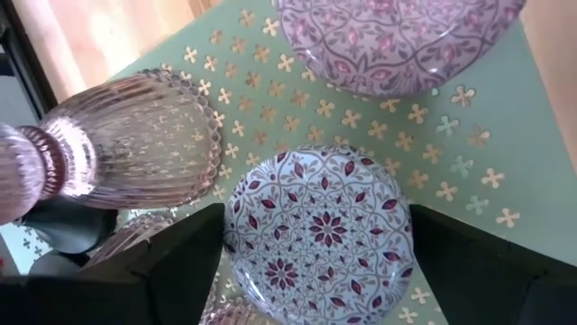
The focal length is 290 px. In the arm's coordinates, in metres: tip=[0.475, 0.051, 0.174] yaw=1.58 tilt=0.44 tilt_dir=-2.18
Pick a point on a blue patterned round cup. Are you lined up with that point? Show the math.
Blue patterned round cup: at (321, 229)
Going straight down, the gripper lands at: (318, 216)
Gap right in the picture ≈ 0.008 m
Gap up in the picture ≈ 0.004 m
Picture right, in the arm's axes = (cos(yaw), sin(yaw)) = (cos(1.58), sin(1.58)) = (-0.009, 1.000)
Picture up, in the arm's axes = (-sin(yaw), cos(yaw)) = (-1.000, -0.009)
Move = gap right × picture right + gap up × picture up = 0.008 × (-0.009, 1.000) + 0.004 × (-1.000, -0.009) = (-0.004, 0.008) m
Target = tip + move = (0.475, 0.051) + (-0.004, 0.008) = (0.471, 0.059) m
Distance to move = √((-0.004)² + 0.008²) = 0.009 m
Lined up (within 0.02 m)? 0.009 < 0.02, so yes
